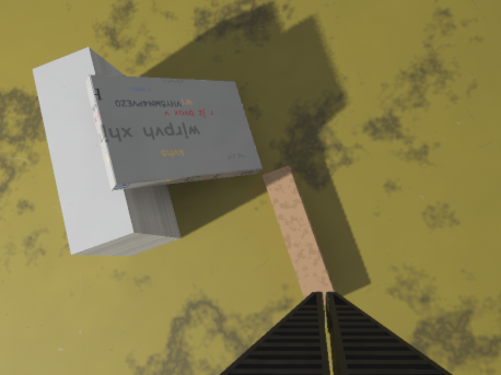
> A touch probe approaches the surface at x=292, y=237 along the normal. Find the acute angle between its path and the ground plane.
90 deg
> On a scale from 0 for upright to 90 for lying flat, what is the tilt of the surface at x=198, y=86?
44 deg
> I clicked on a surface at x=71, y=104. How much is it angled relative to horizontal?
0 deg
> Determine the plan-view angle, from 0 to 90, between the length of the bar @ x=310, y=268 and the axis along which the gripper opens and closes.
71 deg
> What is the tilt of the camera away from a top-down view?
17 deg
